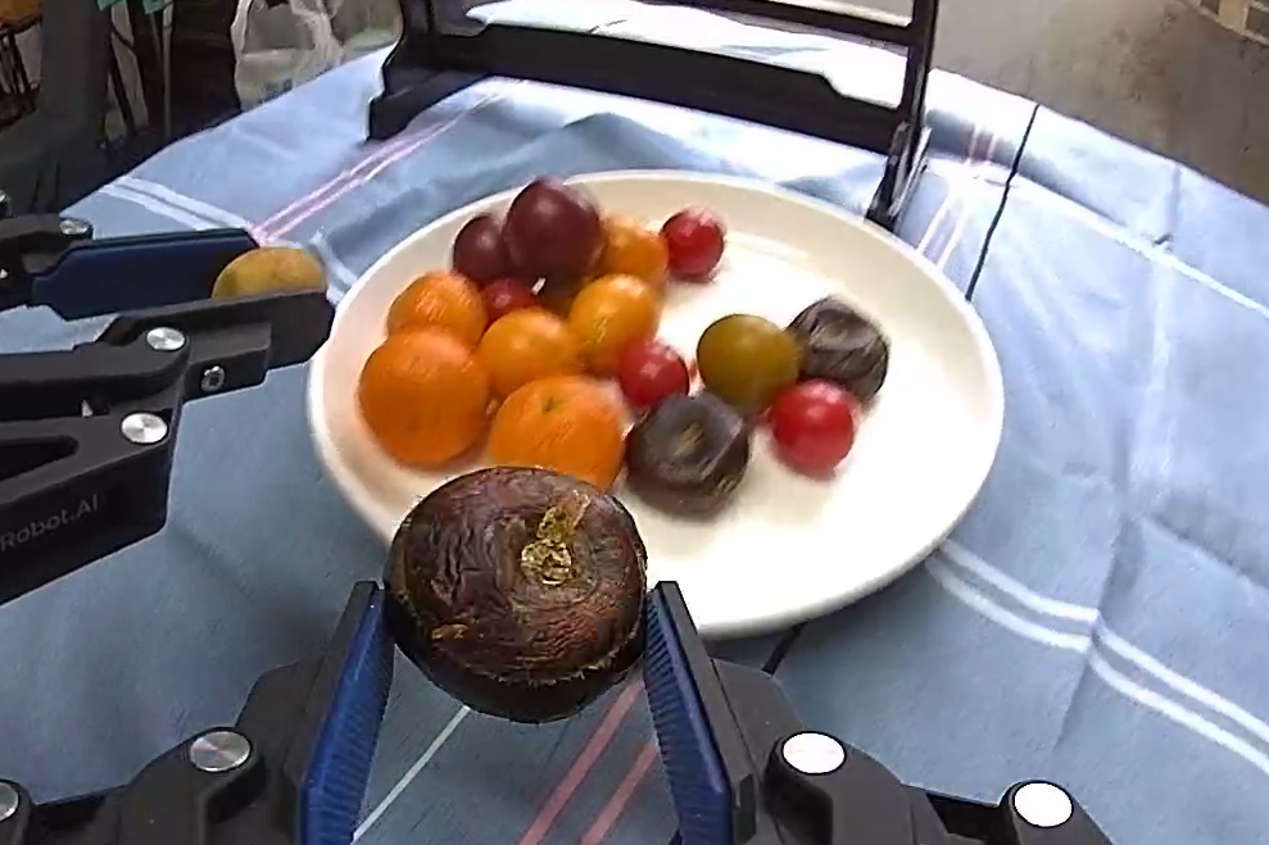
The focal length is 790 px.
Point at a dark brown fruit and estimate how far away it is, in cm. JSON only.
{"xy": [511, 569], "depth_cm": 11.7}
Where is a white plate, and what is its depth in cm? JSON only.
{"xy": [796, 546], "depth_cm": 23.8}
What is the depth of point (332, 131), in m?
0.53
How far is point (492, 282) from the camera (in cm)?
32.7
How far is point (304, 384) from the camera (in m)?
0.33
